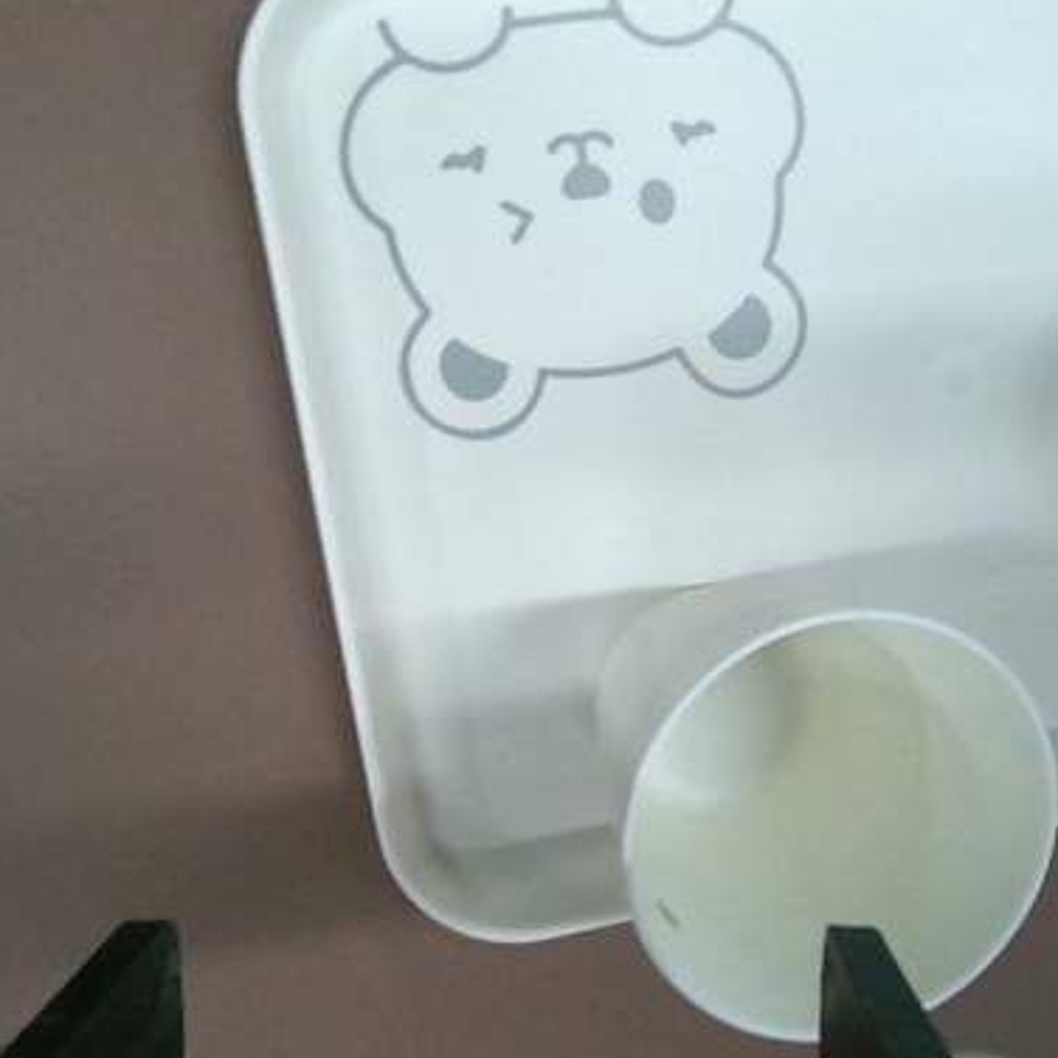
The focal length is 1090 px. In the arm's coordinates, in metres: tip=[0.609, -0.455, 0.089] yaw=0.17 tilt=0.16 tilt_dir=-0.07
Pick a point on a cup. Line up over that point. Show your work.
Cup: at (842, 831)
Going straight down, the gripper lands at: (465, 791)
Error right in the image ≈ 0.082 m
Error up in the image ≈ -0.007 m
Image right, in the arm's axes = (cos(yaw), sin(yaw)) = (cos(0.17), sin(0.17)) = (0.986, 0.169)
Image up, in the arm's axes = (-sin(yaw), cos(yaw)) = (-0.169, 0.986)
Move = error right · image right + error up · image up = 0.082 · (0.986, 0.169) + (-0.007) · (-0.169, 0.986) = (0.082, 0.007) m
Goal = tip + move = (0.609, -0.455) + (0.082, 0.007) = (0.691, -0.448) m
Distance to move = √(0.082² + 0.007²) = 0.082 m
Lined up already (within 0.02 m)? 0.082 ≥ 0.02, so no
